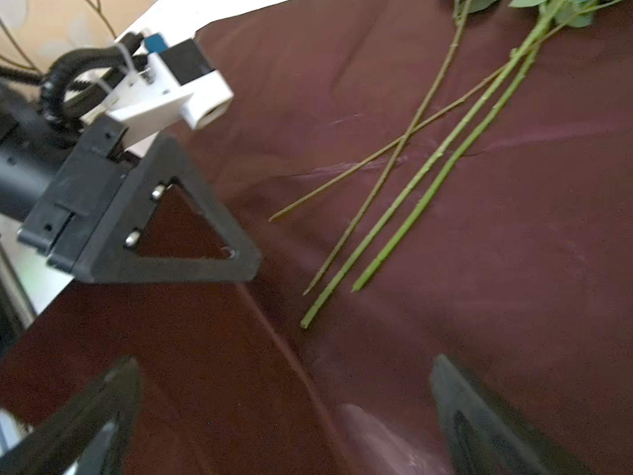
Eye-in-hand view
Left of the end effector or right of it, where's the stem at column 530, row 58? Right.
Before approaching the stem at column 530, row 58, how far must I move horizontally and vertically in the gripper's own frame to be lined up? Go 0.242 meters right and 0.073 meters up.
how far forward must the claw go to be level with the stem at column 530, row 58 That'd be 0.254 meters.
